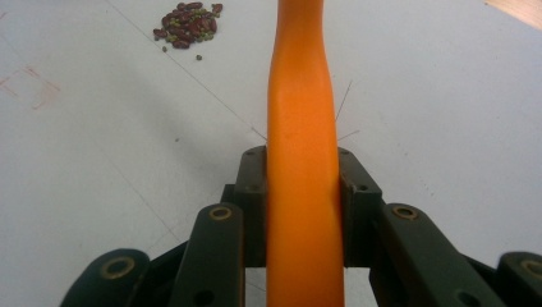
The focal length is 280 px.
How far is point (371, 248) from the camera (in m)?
0.08
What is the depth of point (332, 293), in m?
0.07
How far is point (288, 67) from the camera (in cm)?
9.9
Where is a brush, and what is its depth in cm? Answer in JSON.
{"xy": [301, 96], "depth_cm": 9.4}
